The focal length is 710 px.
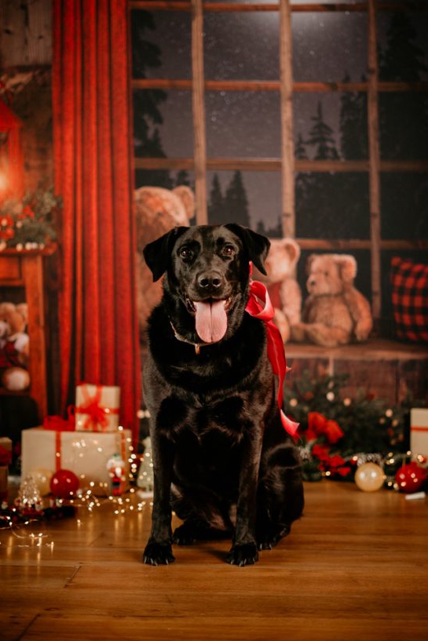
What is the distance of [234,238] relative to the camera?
2351 millimetres

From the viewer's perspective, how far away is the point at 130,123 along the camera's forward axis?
13.7ft

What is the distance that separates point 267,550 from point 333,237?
231 centimetres

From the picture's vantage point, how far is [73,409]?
395cm

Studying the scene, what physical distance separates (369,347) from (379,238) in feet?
2.16

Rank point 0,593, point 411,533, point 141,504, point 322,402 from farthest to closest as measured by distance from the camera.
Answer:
point 322,402, point 141,504, point 411,533, point 0,593

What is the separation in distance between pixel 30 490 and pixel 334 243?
7.65 ft

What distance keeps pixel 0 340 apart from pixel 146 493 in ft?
4.70

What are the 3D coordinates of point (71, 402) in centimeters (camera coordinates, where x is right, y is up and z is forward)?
(-84, -48, 424)

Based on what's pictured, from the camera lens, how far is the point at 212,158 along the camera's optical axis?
14.1 ft

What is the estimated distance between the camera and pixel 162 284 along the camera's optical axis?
2431 millimetres

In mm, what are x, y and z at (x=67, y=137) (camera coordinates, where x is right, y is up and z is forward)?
(-854, 1064, 4133)

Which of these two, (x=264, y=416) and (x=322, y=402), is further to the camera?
(x=322, y=402)

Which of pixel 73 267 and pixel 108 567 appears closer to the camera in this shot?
pixel 108 567

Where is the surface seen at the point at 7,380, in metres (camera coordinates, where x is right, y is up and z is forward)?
(-1.19, -0.35, 4.11)

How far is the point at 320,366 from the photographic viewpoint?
429cm

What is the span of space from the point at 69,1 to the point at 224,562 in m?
3.29

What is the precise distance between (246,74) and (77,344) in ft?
6.26

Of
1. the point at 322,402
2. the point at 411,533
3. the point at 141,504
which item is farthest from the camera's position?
the point at 322,402

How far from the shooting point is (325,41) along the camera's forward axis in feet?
13.9

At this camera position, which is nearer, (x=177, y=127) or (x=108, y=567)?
(x=108, y=567)

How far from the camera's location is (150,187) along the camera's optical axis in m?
4.29

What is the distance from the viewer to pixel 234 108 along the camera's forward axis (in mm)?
4291
